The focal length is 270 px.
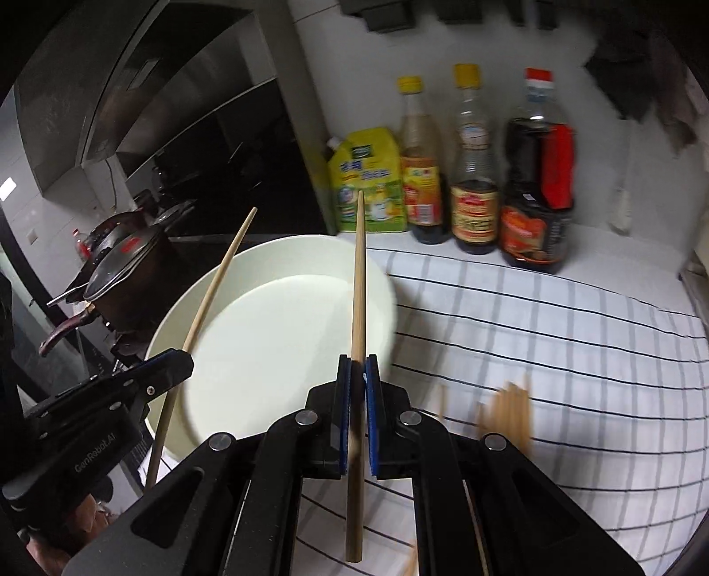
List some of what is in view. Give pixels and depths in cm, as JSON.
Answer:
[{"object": "white plate", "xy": [275, 262], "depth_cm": 36.3}, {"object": "loose chopsticks", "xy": [509, 414], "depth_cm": 20.1}, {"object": "checked cloth", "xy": [553, 336], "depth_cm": 23.9}]

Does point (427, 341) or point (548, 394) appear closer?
point (548, 394)

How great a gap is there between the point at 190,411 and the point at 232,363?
8.1 cm

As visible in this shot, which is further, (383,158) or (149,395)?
(383,158)

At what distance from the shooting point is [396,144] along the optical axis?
36.7 centimetres

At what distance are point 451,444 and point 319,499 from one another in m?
0.19

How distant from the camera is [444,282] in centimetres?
31.9

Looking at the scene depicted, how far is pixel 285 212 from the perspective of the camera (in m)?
0.48

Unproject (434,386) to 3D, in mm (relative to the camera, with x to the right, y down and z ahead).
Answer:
(75, 80, 246)

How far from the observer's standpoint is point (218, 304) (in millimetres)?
358

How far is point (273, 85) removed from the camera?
0.29m

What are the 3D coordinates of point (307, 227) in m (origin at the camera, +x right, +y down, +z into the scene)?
(-0.088, -0.136, 0.480)

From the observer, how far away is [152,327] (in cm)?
34.6

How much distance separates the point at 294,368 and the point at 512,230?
0.997 ft

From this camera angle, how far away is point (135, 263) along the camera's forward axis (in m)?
0.29

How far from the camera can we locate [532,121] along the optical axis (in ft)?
0.65

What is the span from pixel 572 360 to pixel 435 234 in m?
0.26

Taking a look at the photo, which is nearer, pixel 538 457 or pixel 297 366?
pixel 538 457
